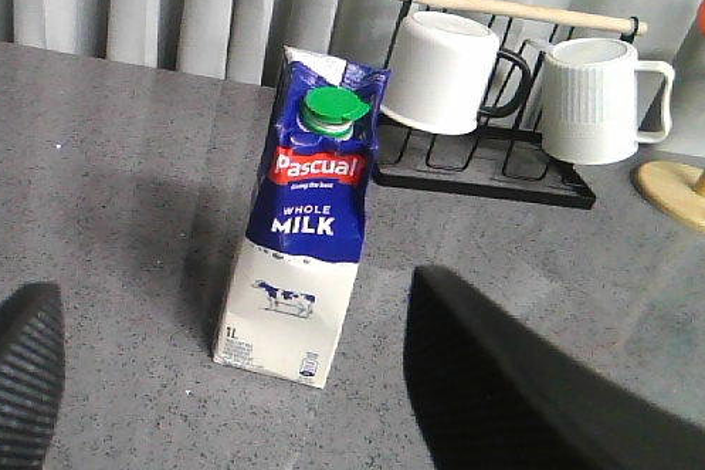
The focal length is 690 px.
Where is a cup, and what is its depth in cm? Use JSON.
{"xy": [444, 54], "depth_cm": 59.7}
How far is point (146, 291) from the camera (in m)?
0.501
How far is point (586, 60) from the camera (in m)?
0.627
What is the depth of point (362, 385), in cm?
46.3
